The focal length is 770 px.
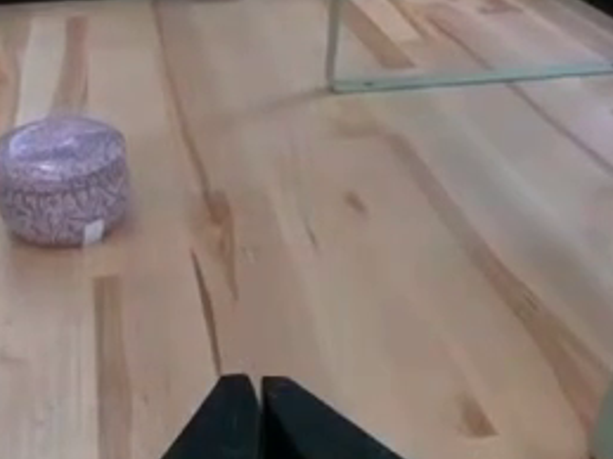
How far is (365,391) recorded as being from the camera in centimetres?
27.4

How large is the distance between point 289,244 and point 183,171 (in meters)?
0.086

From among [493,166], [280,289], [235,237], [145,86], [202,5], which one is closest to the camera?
[280,289]

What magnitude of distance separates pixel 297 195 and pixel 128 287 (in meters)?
0.108

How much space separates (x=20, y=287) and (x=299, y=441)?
0.846ft

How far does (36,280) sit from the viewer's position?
317mm

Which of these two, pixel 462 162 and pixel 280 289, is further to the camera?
pixel 462 162

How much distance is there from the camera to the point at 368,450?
0.268 ft

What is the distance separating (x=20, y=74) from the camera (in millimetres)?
512

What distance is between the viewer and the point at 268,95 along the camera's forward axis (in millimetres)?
493

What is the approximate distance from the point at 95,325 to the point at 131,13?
15.83 inches

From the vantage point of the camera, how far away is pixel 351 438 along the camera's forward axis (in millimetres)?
84

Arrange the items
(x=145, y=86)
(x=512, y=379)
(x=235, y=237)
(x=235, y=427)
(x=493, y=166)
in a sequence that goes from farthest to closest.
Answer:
(x=145, y=86)
(x=493, y=166)
(x=235, y=237)
(x=512, y=379)
(x=235, y=427)

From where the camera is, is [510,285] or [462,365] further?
[510,285]

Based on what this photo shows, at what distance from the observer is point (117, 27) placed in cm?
59.9

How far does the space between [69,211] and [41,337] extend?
6.3 cm

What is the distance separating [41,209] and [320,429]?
265 mm

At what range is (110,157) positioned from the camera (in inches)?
12.99

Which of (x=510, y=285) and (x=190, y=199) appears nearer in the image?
(x=510, y=285)

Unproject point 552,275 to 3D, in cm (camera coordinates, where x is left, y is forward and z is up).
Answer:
(-10.2, 34.1, -2.0)

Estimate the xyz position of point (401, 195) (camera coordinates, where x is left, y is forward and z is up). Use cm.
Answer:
(-4.5, 39.4, 1.6)

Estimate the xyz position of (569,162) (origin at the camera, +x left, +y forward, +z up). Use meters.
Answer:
(-0.136, 0.432, 0.034)

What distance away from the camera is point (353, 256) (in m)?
0.345
